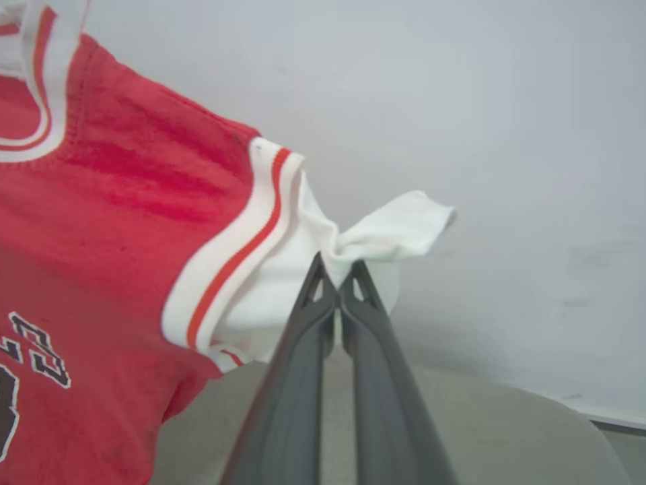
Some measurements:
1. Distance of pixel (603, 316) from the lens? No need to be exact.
About 0.49 m from the camera.
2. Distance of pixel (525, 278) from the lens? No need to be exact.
About 0.47 m from the camera.
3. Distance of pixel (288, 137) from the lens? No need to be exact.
About 0.41 m from the camera.
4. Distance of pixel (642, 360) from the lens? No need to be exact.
About 0.54 m from the camera.
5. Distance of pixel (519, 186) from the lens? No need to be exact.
About 0.39 m from the camera.
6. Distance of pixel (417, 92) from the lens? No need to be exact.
About 0.35 m from the camera.
